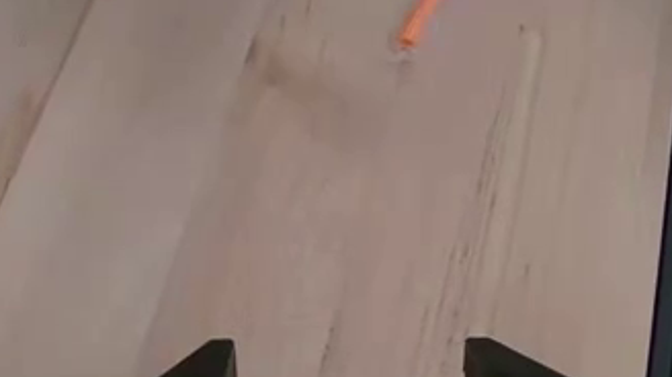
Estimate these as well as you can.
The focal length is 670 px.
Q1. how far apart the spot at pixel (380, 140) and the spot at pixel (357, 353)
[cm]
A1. 6.6 cm

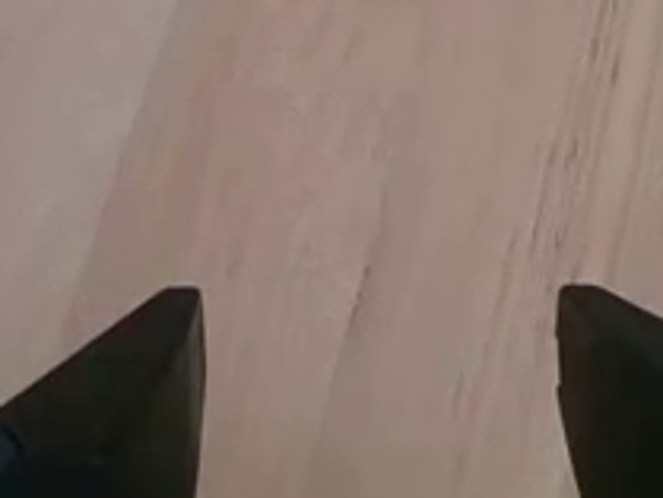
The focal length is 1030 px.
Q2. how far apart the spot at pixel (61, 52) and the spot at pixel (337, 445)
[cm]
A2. 8.4 cm

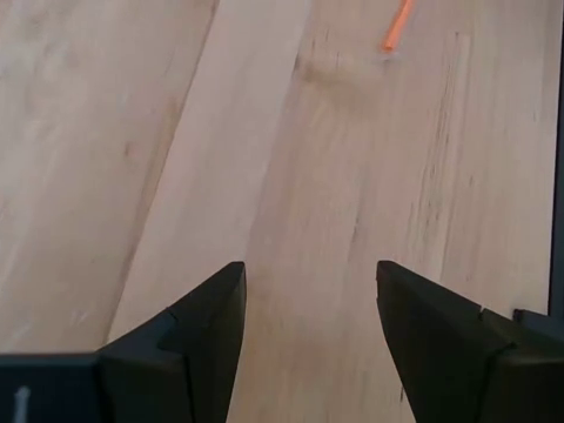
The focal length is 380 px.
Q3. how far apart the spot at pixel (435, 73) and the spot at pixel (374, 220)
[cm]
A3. 9.3 cm

